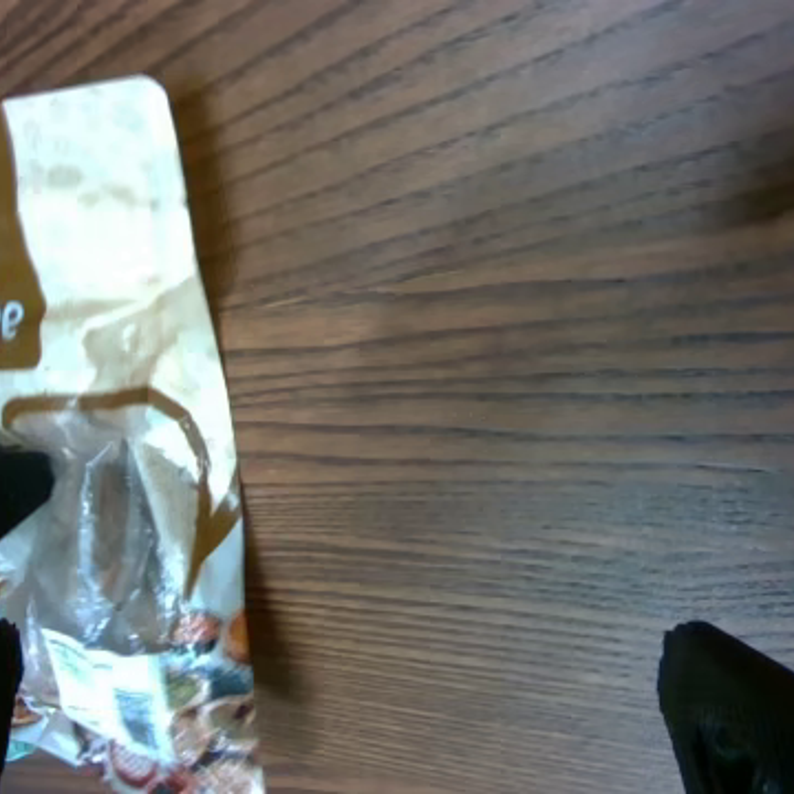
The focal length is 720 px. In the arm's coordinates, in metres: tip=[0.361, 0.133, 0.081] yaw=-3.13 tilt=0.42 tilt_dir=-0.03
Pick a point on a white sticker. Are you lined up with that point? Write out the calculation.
White sticker: at (111, 691)
Going straight down, the gripper lands at: (508, 404)
Error right in the image ≈ -0.118 m
Error up in the image ≈ -0.118 m
Image right, in the arm's axes = (cos(yaw), sin(yaw)) = (cos(-3.13), sin(-3.13)) = (-1.000, -0.012)
Image up, in the arm's axes = (-sin(yaw), cos(yaw)) = (0.012, -1.000)
Move = error right × image right + error up × image up = -0.118 × (-1.000, -0.012) + (-0.118) × (0.012, -1.000) = (0.117, 0.119) m
Target = tip + move = (0.361, 0.133) + (0.117, 0.119) = (0.478, 0.252) m
Length of the move = √(0.117² + 0.119²) = 0.167 m
Lined up (within 0.02 m)? 0.167 ≥ 0.02, so no
